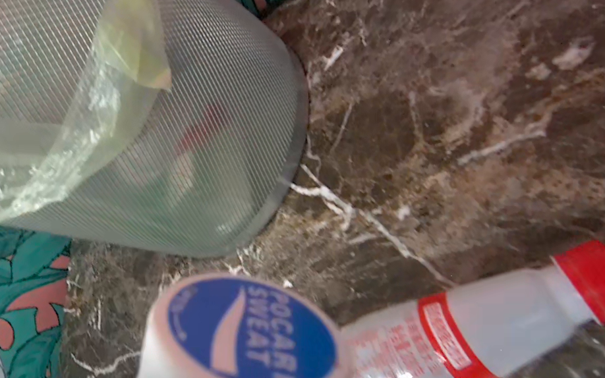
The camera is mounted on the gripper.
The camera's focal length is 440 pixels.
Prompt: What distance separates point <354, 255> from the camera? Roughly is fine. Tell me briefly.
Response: About 32 cm from the camera.

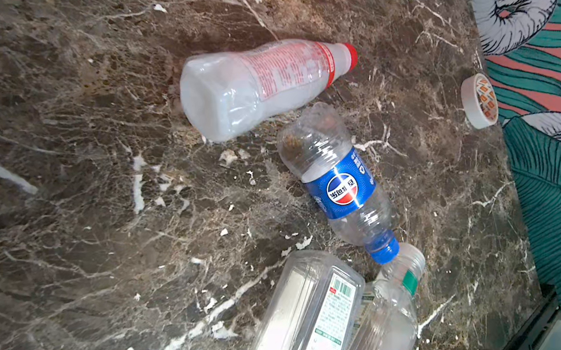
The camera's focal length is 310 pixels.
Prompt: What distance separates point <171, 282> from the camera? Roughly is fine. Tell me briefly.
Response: About 23 cm from the camera.

